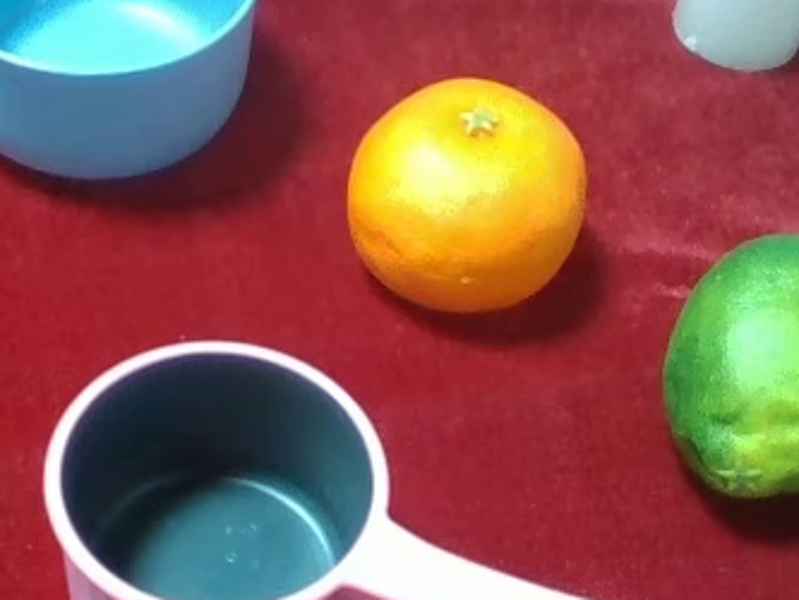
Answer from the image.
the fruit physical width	8 cm
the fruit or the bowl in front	The fruit
